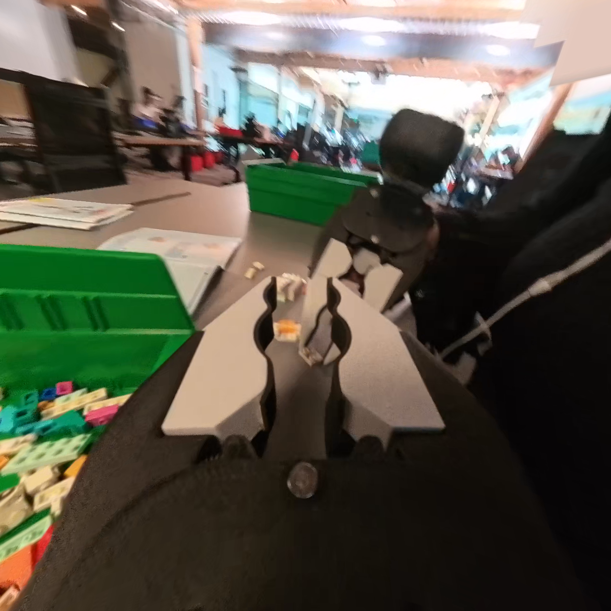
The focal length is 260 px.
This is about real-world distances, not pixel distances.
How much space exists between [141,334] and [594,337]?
0.901ft

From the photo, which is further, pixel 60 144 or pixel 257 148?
pixel 257 148

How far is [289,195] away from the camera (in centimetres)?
57.1

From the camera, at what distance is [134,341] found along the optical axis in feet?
0.552

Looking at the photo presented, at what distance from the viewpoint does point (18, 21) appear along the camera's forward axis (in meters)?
4.394

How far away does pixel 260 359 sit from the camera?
0.270 ft

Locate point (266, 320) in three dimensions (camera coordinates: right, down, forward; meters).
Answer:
(-0.015, 0.006, 0.101)

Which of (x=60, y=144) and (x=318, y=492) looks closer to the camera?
(x=318, y=492)

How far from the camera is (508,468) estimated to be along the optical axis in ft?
0.183

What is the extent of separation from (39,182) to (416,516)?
8.113 ft

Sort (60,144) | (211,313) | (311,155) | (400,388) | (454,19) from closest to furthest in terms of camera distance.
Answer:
1. (400,388)
2. (211,313)
3. (60,144)
4. (311,155)
5. (454,19)

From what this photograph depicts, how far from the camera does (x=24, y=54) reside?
4.569m

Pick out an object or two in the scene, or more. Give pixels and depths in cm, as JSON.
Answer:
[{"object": "green bin", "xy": [82, 297], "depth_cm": 14.9}]

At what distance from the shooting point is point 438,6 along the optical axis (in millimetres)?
4024

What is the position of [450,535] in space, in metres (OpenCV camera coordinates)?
(0.025, 0.039, 0.043)

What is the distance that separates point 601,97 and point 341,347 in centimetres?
687.8

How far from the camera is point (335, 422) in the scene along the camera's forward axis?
186mm

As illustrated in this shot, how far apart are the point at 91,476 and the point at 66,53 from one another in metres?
8.168
